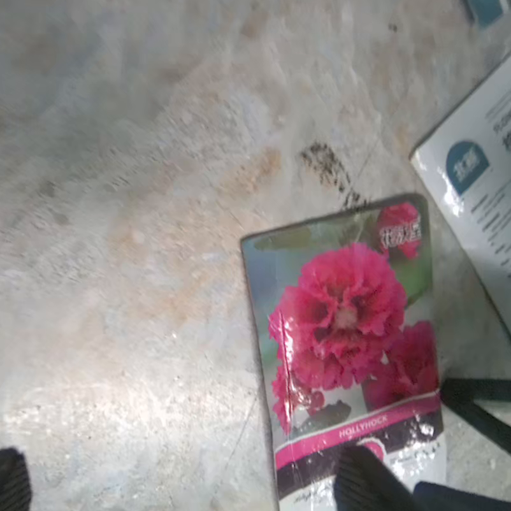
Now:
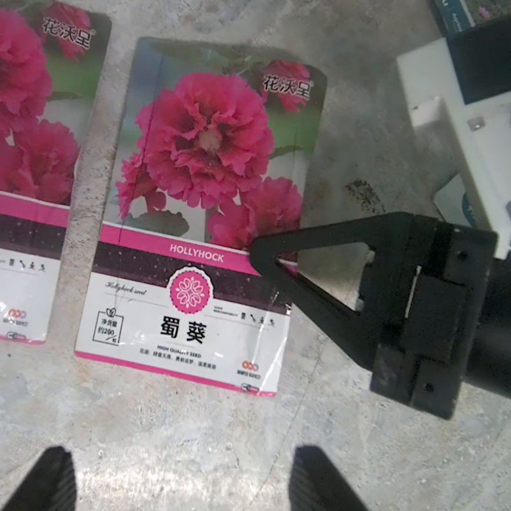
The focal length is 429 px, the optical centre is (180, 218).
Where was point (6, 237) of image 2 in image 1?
out of view
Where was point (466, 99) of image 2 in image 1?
moved
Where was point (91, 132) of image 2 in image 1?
out of view
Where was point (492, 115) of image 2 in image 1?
moved
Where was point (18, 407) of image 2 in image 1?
out of view
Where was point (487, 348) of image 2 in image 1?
moved
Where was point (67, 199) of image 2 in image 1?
out of view
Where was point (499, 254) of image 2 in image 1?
moved
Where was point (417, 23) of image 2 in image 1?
out of view
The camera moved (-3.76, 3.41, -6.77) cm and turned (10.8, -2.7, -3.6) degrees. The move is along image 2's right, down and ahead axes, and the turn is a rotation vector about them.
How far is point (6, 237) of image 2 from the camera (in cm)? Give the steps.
In image 1: out of view, so can't triangulate
Depth by eye ≈ 22.6 cm
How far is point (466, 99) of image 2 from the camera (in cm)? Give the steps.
In image 1: it moved, so can't triangulate
Depth by eye ≈ 17.7 cm
